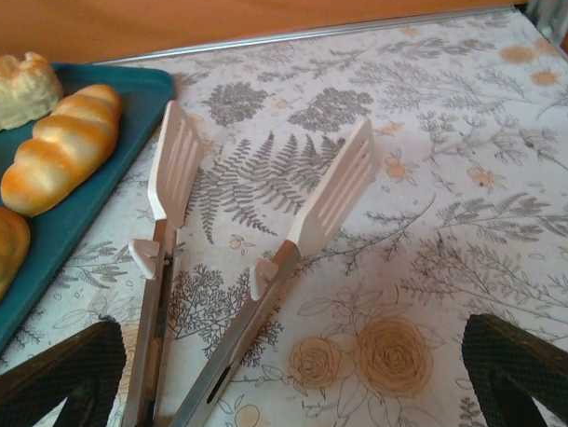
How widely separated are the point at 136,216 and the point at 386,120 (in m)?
0.208

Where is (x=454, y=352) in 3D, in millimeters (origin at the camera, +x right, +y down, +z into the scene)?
(88, 72, 184)

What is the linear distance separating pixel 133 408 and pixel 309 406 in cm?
8.3

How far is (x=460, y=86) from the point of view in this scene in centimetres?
31.0

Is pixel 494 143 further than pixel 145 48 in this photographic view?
No

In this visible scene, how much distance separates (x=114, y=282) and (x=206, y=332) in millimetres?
74

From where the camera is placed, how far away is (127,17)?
0.410 m

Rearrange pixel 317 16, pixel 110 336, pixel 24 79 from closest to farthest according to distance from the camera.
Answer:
pixel 110 336, pixel 24 79, pixel 317 16

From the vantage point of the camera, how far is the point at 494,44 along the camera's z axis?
341 millimetres

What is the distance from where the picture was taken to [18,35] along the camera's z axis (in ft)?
1.374

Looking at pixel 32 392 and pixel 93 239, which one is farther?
pixel 93 239

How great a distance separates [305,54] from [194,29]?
15.0 centimetres

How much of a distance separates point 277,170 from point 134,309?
136mm

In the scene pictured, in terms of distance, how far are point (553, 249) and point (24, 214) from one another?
1.139ft

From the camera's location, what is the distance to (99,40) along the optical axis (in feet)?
1.399

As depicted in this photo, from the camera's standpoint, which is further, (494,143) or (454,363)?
(494,143)

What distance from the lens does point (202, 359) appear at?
0.197 metres

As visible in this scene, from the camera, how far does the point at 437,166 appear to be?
260 millimetres

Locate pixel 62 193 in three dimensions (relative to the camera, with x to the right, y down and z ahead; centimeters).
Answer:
(-16.2, -1.5, 26.6)

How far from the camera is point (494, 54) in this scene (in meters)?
0.332

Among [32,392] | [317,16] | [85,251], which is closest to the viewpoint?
[32,392]

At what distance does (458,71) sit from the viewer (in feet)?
1.059

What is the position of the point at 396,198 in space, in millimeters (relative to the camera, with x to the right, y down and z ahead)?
(77, -10, 247)
